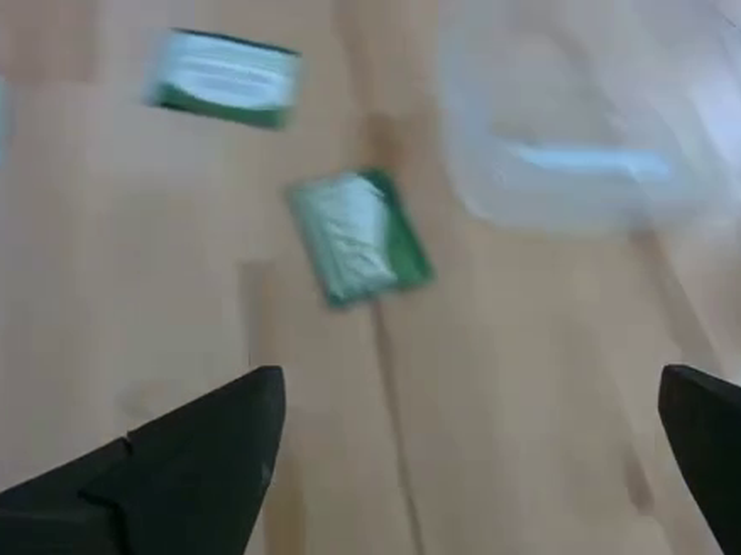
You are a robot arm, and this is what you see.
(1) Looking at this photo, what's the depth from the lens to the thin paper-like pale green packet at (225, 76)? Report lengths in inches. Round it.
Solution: That's 9 inches.
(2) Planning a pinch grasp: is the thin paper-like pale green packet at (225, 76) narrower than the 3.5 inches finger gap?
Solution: yes
